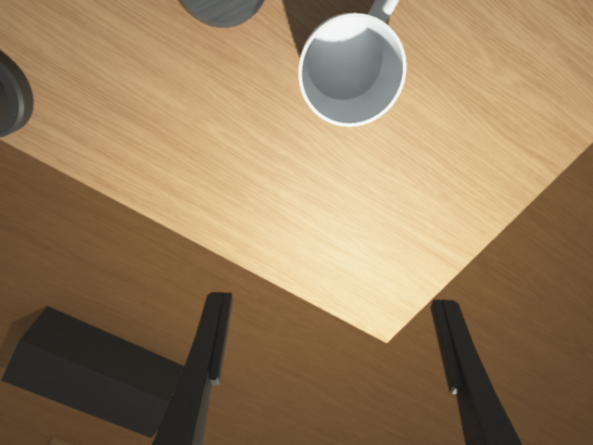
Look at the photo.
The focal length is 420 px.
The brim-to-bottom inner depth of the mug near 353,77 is 69 mm.
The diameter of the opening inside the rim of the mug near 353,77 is 82 mm.
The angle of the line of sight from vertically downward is 28°.
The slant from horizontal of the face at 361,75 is 0°.
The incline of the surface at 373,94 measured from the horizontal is 83°.
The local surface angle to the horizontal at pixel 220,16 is 0°.
